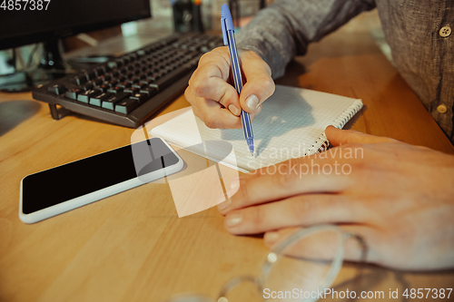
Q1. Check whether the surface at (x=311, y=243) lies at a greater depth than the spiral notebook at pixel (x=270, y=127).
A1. No

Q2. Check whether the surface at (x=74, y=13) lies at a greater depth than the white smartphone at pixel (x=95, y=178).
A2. Yes

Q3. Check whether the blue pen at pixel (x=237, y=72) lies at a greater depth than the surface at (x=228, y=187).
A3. Yes

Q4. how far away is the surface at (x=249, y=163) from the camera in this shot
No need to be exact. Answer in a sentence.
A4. Looking through the camera, the surface at (x=249, y=163) is about 28 cm away.

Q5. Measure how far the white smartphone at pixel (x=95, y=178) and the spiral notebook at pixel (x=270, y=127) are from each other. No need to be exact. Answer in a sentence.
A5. A straight line from the white smartphone at pixel (x=95, y=178) to the spiral notebook at pixel (x=270, y=127) would be 16 cm long.

